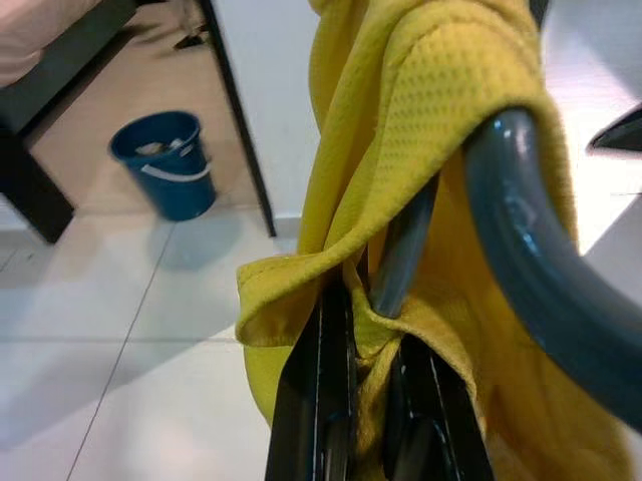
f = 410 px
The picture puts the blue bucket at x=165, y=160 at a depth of 112.8cm.
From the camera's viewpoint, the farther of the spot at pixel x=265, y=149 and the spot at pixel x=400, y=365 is the spot at pixel x=265, y=149.
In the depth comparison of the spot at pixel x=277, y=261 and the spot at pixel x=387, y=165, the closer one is the spot at pixel x=387, y=165.
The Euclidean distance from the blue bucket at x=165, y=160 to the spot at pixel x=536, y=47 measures 118.3cm.
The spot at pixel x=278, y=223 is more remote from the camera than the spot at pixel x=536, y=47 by 112.5cm.
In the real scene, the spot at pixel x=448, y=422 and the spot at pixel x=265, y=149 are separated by 101.3cm, point to point.
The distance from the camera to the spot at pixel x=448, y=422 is 6.3cm.
